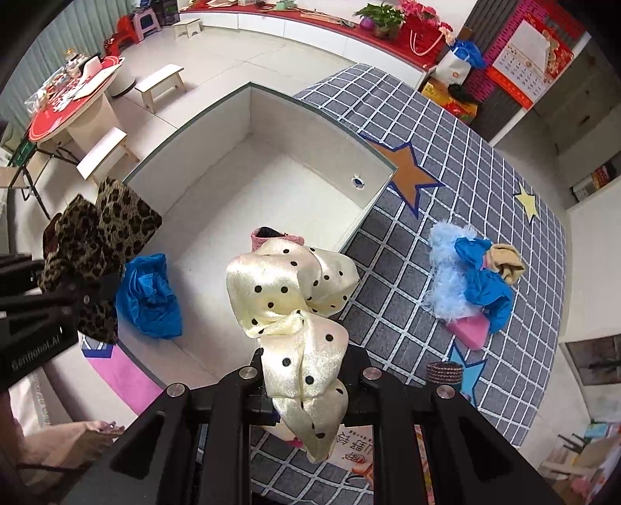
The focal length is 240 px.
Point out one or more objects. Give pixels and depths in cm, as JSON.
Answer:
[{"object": "polka-dot scrunchie", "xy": [294, 306], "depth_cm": 8.2}, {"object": "white box", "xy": [248, 113], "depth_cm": 26.4}]

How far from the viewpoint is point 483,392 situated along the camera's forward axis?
0.26m

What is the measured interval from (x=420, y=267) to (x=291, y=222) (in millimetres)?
181

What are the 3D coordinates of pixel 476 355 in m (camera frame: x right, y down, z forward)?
(0.244, 0.134, 0.279)

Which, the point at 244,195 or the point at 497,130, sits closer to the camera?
the point at 244,195

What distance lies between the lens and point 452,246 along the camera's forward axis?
27.1cm

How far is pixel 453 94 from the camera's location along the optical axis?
101.3 centimetres

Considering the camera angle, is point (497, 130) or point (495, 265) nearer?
point (495, 265)

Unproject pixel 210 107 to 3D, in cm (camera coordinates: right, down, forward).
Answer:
(-11.1, -17.1, 19.9)

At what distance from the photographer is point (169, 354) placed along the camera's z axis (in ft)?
0.63

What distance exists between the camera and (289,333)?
0.253ft

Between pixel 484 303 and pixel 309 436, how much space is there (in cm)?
25.8

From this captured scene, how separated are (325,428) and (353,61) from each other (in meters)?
1.96

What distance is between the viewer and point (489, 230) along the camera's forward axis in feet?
1.12

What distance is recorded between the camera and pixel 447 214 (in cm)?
33.1

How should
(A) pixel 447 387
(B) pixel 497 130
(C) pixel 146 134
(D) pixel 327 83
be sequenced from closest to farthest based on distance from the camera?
(A) pixel 447 387 → (D) pixel 327 83 → (C) pixel 146 134 → (B) pixel 497 130

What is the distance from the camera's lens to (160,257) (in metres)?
0.22

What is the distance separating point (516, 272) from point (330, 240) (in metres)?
0.28
